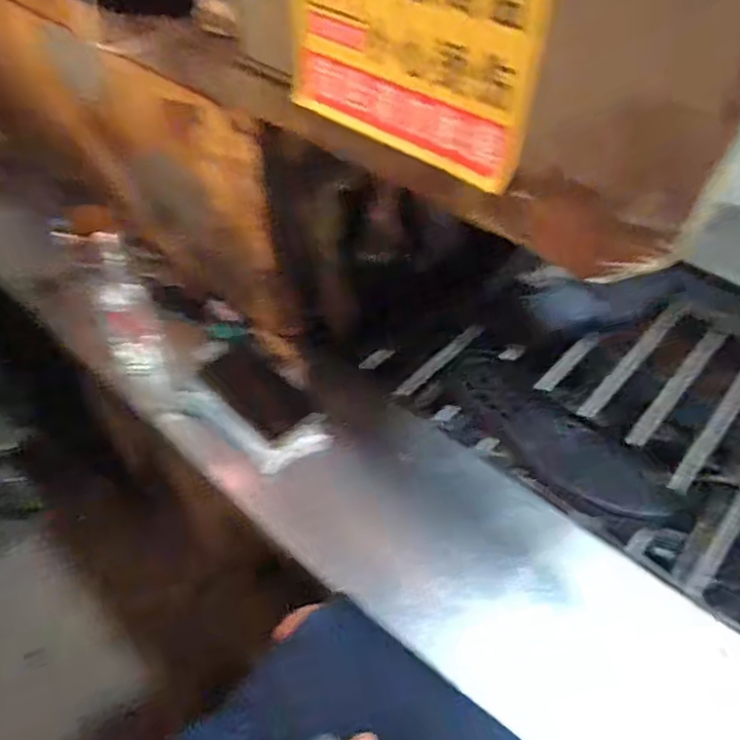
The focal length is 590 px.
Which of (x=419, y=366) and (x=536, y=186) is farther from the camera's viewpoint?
(x=419, y=366)

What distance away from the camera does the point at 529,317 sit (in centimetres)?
79.3

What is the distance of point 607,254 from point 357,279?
417mm

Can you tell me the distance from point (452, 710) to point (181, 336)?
1.735 feet

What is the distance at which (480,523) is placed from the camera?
655 millimetres

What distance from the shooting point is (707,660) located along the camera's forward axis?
52.4 centimetres

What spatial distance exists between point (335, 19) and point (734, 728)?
654 millimetres

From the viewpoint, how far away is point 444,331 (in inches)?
31.54

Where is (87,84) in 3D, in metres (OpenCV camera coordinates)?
(-0.362, -0.366, 0.752)

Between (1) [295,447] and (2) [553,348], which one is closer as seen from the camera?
(1) [295,447]

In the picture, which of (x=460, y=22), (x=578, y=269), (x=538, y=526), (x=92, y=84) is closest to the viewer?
(x=460, y=22)

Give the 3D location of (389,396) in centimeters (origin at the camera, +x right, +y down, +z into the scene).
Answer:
(2.5, 3.4, 74.8)

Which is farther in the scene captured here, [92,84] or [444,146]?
[92,84]

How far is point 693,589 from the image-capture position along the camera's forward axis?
604 mm

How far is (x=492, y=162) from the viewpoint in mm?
394

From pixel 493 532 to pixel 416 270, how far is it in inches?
13.63

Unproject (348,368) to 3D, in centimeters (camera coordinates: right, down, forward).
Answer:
(-2.8, -0.2, 75.4)

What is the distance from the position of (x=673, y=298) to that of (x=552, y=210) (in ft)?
1.808

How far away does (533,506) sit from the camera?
25.22 inches

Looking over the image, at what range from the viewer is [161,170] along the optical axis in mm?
753

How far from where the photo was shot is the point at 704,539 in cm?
63.8

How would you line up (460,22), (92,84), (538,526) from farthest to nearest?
(92,84) → (538,526) → (460,22)

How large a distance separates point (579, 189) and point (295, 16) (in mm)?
252
